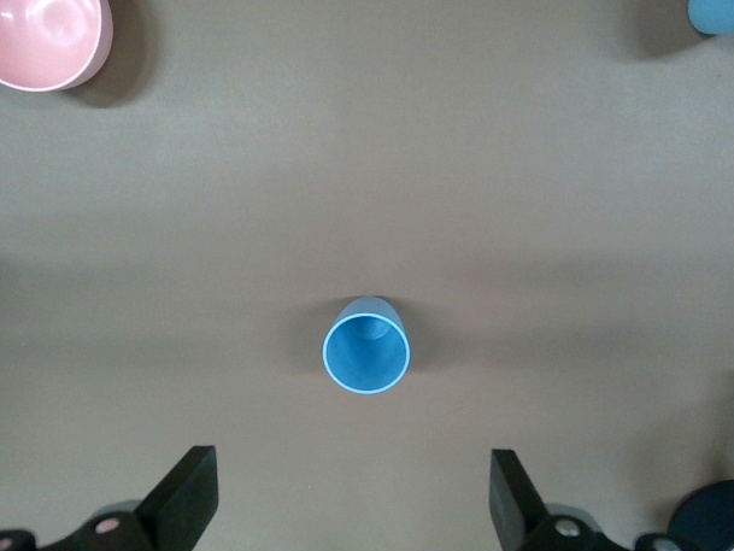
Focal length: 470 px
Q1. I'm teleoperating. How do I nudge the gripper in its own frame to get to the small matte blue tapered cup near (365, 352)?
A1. left: 1.0 cm, down: 4.4 cm and forward: 33.1 cm

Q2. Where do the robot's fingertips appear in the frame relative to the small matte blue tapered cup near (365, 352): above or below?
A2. below

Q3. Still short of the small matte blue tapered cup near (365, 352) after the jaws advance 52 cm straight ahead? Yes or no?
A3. no

